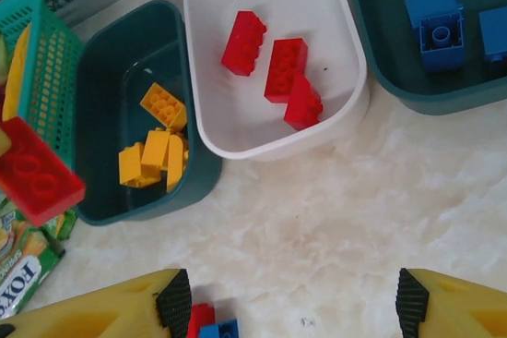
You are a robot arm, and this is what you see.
(1) Which of the yellow brick at column 161, row 104 or the red lego at column 246, row 40 would a right-to-left scan of the image pass over second?
Solution: The yellow brick
(2) If the red lego at column 246, row 40 tows the yellow brick at column 161, row 104 behind it, which way is the pair heading in the image, right or left?
Solution: Right
(3) If someone wrongly assumed the yellow brick at column 161, row 104 and the blue brick at column 441, row 32 were equally far from the camera, would they overestimate or underestimate how big the yellow brick at column 161, row 104 is compared with the blue brick at column 441, row 32?
Solution: Underestimate
(4) If a depth image from this camera shows near things brighter, would the blue brick at column 441, row 32 appear darker than the yellow brick at column 161, row 104?
Solution: No
(5) When the blue brick at column 441, row 32 is dragged toward the photo's centre, which side of it trails, left or right?
Solution: Right
